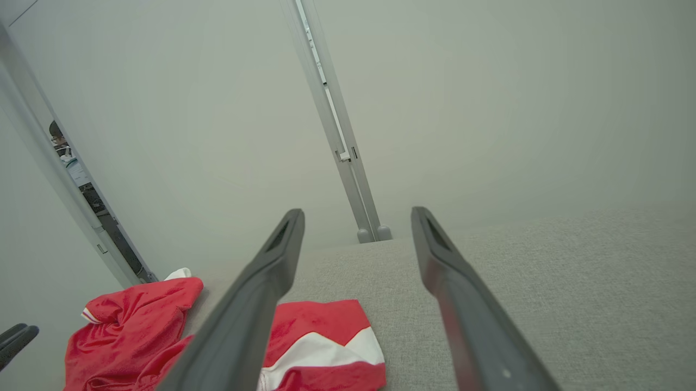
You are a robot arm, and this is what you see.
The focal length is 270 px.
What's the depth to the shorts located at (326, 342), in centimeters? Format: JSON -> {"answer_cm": 23.7}
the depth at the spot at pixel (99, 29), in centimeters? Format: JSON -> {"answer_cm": 80.0}
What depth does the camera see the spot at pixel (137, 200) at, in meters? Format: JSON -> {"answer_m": 1.033}
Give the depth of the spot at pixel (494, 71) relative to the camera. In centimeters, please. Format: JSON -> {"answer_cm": 62.4}
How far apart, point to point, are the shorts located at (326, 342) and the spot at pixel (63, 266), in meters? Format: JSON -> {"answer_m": 0.994}
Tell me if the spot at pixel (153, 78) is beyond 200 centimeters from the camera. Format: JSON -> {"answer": false}
